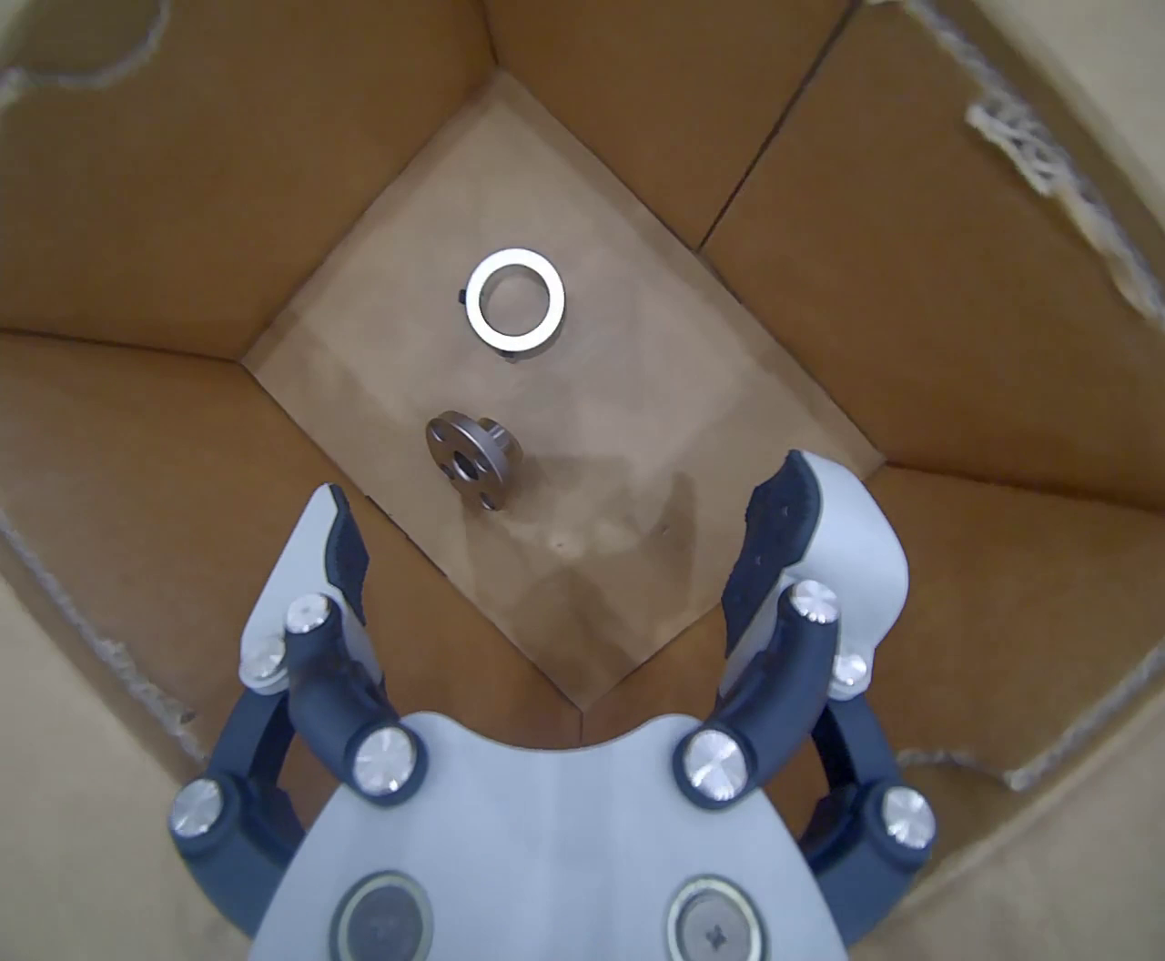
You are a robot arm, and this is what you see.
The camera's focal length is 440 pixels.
The width of the darker grey flanged hub is 0.048 meters.
The z-distance from the camera to the darker grey flanged hub is 0.203 meters.
